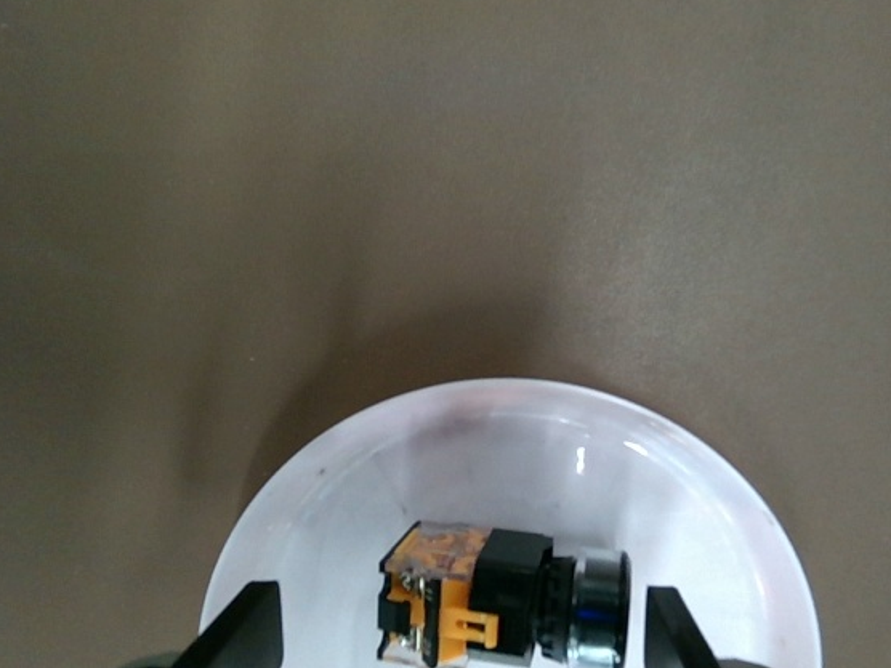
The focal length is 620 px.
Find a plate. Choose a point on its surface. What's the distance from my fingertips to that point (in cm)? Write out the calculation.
Where the fingertips would meet: at (469, 601), depth ~ 16.4 cm
Plate: at (576, 465), depth ~ 18.8 cm
Ahead = object depth - fingertip depth = 18.8 - 16.4 = 2.4 cm
Right of the fingertips ~ 3.1 cm
Down from the fingertips ~ -3.3 cm
Distance = sqrt(ahead**2 + right**2 + down**2) = sqrt(2.4**2 + 3.1**2 + (-3.3)**2) = 5.1 cm
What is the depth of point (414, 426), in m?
0.183
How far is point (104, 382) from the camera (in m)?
0.192
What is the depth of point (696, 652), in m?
0.118
